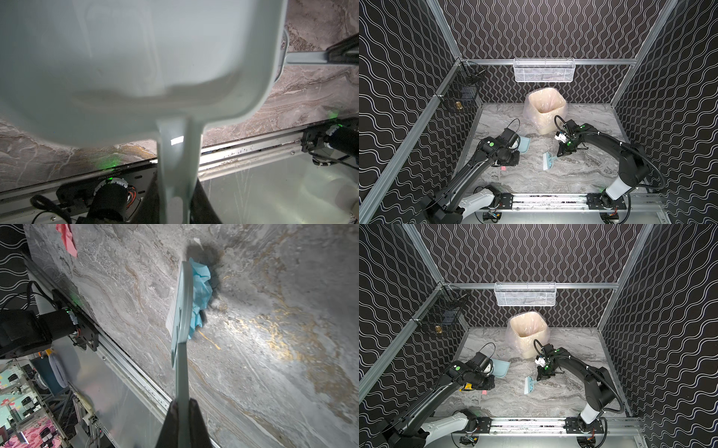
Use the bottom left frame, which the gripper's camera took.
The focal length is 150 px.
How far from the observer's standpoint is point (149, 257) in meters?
0.192

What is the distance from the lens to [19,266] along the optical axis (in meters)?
0.488

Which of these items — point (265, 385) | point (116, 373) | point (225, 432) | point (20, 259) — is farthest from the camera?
point (20, 259)

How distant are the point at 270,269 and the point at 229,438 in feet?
0.754

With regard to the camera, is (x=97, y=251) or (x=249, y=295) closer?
(x=249, y=295)

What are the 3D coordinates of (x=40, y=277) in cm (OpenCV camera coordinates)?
(-41.9, -16.7, 45.4)

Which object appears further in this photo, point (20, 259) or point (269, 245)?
point (20, 259)

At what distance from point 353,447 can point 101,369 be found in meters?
0.478

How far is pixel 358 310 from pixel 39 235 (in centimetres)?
57.4

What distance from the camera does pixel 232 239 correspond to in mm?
129

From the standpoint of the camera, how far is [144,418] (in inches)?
15.33

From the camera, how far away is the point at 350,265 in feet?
0.315

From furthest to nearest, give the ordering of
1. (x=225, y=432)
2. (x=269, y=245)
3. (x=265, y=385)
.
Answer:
(x=225, y=432), (x=265, y=385), (x=269, y=245)

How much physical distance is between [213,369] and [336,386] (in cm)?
11.6

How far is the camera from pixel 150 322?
0.788ft

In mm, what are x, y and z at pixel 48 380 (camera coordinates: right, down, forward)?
(-577, 179, 700)

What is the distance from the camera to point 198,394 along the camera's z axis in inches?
9.56

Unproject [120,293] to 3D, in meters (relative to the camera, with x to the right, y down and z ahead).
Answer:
(-0.100, -0.069, 0.258)

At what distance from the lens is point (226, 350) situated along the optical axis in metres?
0.180

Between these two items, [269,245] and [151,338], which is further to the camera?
[151,338]

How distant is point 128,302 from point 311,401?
0.263m

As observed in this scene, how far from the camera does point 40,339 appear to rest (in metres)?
0.330

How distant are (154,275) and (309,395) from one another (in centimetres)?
21.1
